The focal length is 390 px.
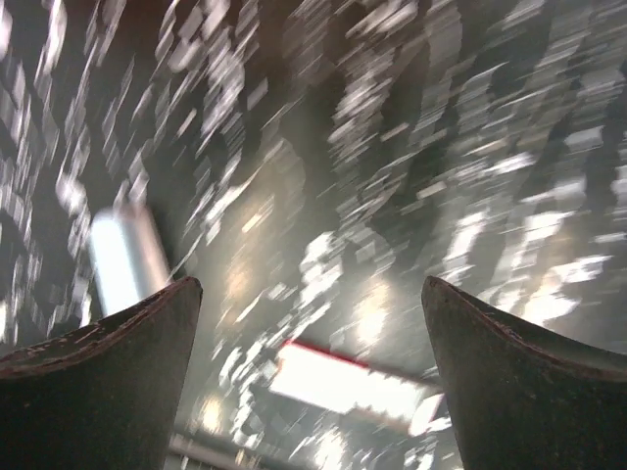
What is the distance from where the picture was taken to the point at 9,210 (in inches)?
12.88

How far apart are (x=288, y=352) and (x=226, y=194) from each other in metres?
0.13

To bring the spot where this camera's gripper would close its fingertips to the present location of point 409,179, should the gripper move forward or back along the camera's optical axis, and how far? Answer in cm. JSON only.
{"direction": "forward", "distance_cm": 12.3}

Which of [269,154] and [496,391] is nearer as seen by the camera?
[496,391]

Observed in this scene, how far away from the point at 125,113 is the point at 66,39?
0.230 feet

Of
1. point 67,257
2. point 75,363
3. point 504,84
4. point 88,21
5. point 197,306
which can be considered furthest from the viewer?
point 67,257

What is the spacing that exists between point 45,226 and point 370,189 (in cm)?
27.6

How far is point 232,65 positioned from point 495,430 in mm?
271

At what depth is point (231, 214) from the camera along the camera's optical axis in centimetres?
29.7

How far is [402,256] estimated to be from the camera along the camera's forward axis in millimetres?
284

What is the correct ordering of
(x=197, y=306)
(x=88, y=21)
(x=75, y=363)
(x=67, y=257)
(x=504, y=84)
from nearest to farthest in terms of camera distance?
1. (x=75, y=363)
2. (x=197, y=306)
3. (x=504, y=84)
4. (x=88, y=21)
5. (x=67, y=257)

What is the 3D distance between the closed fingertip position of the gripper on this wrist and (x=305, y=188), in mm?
147

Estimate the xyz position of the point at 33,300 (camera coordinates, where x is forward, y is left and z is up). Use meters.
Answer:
(0.342, 0.256, -0.055)

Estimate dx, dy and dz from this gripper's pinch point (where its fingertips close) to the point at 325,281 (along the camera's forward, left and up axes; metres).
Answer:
(0.148, -0.008, -0.013)

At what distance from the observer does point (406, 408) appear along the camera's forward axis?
302 mm

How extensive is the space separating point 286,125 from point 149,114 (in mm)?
108

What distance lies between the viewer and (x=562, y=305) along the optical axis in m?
0.27

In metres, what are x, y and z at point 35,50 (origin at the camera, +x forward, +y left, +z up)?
(0.294, 0.218, 0.146)

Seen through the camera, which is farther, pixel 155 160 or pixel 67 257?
pixel 67 257

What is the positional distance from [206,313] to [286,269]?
0.264 ft

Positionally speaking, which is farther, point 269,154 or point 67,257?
point 67,257

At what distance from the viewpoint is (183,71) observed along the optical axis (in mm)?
281

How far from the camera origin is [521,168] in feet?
0.85

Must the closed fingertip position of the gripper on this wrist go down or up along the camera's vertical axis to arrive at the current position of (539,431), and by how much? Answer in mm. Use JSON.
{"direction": "down", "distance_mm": 17}

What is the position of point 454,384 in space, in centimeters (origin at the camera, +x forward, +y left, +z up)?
(11.7, -4.2, -4.4)

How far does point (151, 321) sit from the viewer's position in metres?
0.10

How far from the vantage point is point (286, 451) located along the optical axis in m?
0.34
